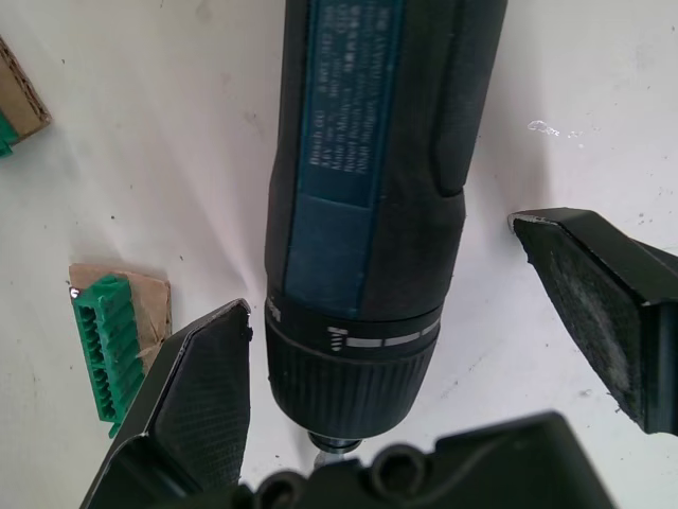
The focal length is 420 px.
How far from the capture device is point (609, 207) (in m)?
0.10

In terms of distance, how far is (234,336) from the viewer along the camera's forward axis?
9.9cm

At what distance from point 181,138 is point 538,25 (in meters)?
0.09

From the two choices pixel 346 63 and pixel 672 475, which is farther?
pixel 672 475

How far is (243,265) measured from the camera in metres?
0.12

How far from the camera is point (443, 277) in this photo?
88 millimetres

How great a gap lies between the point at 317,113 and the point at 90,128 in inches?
2.80

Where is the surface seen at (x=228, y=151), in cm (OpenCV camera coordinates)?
(-2.8, -2.5, 10.5)

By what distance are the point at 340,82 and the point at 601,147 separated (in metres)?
0.07

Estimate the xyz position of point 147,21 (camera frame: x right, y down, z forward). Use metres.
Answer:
(-0.044, -0.053, 0.095)

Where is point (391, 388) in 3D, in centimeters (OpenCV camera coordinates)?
(1.1, 3.0, 8.9)

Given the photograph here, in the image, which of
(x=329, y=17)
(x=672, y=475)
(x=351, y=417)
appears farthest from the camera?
(x=672, y=475)

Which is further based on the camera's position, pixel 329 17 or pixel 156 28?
pixel 156 28

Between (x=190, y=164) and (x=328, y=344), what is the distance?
61 millimetres

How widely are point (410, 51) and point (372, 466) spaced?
61 millimetres

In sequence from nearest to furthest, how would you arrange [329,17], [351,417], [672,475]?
[329,17] → [351,417] → [672,475]

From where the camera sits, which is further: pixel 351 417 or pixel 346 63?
pixel 351 417

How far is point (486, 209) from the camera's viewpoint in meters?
0.10

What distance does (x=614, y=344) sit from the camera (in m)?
0.07

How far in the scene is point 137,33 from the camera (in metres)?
0.10

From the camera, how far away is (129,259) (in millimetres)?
120

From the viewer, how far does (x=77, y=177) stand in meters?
0.11

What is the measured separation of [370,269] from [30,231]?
0.10 metres
